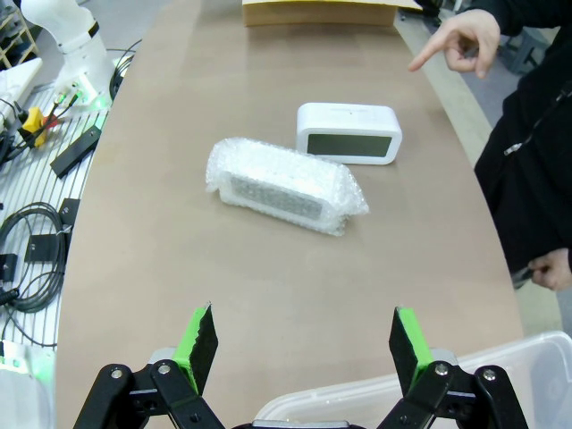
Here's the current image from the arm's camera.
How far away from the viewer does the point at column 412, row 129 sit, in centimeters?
Approx. 47.8 centimeters
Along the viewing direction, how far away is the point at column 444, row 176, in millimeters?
Approx. 436 millimeters
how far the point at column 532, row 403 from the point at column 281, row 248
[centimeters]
Approx. 39.2 centimeters
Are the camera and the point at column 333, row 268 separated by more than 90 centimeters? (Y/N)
N
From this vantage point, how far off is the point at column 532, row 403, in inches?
Approx. 10.9 inches
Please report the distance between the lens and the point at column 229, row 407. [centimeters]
Approx. 29.6 centimeters
